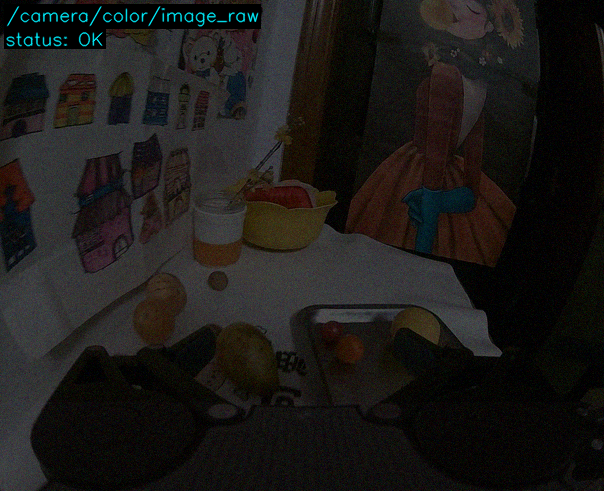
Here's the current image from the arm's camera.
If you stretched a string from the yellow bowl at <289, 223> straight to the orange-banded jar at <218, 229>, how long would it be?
12.0cm

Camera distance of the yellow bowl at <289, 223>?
46.0cm

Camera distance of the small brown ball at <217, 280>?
36.7cm

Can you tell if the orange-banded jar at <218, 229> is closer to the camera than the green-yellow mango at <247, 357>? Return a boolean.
false

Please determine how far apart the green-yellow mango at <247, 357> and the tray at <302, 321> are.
11.5cm

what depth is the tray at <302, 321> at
32.4cm

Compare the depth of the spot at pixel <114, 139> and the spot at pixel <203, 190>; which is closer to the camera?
the spot at pixel <114, 139>

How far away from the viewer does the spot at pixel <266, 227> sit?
46.5cm

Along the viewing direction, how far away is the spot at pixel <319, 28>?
47.0cm

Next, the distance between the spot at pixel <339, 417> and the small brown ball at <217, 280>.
33.3cm

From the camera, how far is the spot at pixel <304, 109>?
56.4cm

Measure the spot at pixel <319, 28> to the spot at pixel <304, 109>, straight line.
21.0cm

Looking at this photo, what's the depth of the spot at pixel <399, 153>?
76.9cm

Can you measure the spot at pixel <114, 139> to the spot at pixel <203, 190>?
22.9cm

